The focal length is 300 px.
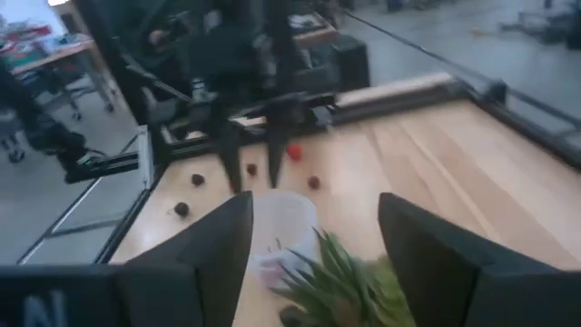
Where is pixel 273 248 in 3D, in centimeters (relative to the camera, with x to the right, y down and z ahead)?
(-2.2, 11.6, 40.0)

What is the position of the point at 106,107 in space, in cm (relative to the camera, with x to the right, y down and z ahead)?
(-265.8, -81.5, 422.5)

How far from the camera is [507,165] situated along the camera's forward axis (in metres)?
0.446

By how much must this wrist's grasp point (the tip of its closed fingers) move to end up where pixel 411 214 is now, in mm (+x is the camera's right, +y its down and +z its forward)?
(25, -4, -24)

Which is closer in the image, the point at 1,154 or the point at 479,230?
the point at 479,230

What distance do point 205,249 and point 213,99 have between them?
8.98 inches

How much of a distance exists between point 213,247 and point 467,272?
0.055 metres

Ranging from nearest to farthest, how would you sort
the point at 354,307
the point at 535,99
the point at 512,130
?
the point at 354,307 < the point at 512,130 < the point at 535,99

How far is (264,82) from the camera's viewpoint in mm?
259

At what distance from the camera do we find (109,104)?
4232 mm

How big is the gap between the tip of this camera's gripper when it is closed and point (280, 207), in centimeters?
28.8

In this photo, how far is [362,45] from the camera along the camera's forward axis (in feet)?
8.690

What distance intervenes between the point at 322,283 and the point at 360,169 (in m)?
0.324

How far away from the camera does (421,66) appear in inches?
125.55

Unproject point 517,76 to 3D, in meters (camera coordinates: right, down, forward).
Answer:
(2.178, -0.829, 2.762)

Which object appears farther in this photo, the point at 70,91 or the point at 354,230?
the point at 70,91

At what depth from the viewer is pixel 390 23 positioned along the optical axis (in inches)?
181.91

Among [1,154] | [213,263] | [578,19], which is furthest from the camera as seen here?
[1,154]

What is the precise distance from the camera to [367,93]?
0.802 m

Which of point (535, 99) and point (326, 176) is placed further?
point (535, 99)

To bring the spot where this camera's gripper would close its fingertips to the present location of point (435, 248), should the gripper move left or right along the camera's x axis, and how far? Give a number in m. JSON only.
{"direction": "right", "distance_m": 0.026}

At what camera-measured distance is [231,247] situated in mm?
78

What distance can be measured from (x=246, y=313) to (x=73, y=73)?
4.559 m

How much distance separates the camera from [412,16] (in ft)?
15.397

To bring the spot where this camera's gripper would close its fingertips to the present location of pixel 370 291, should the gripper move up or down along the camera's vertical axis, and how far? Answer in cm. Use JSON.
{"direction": "down", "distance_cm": 8.9}

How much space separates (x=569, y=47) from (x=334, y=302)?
4211mm

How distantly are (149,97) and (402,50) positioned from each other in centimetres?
375.1
